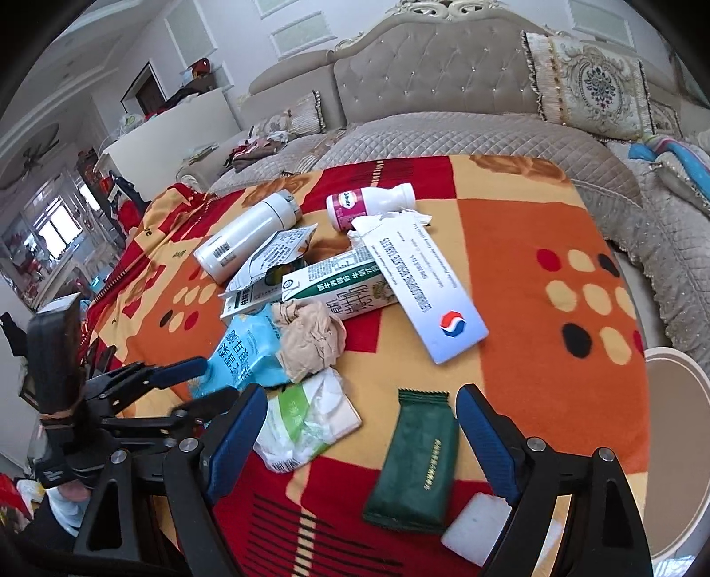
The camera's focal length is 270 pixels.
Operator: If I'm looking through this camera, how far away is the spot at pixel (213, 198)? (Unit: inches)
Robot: 26.4 inches.
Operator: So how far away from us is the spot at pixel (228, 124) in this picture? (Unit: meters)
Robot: 1.636 meters.
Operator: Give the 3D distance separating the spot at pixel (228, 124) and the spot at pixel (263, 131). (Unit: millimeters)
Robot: 556 millimeters.
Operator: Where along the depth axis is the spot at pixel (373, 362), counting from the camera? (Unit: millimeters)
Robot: 216 millimeters.
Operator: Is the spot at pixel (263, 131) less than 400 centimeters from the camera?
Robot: Yes.
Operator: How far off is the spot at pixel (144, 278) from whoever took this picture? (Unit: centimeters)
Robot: 50.7 centimeters.
